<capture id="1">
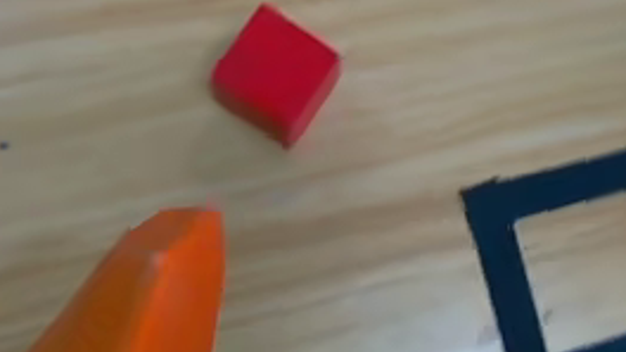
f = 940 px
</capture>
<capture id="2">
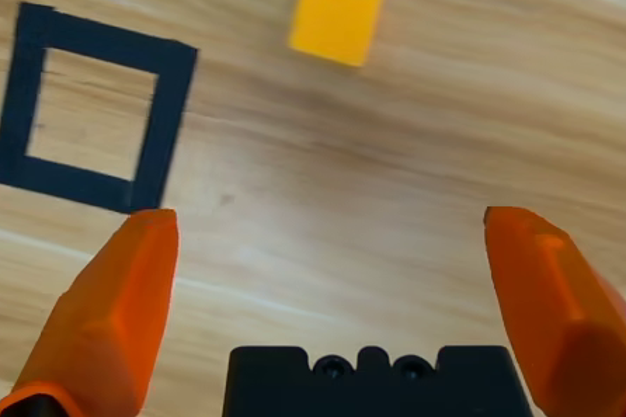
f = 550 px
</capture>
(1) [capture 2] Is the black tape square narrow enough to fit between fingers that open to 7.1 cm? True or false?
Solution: false
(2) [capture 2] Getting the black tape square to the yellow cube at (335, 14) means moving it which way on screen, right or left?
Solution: right
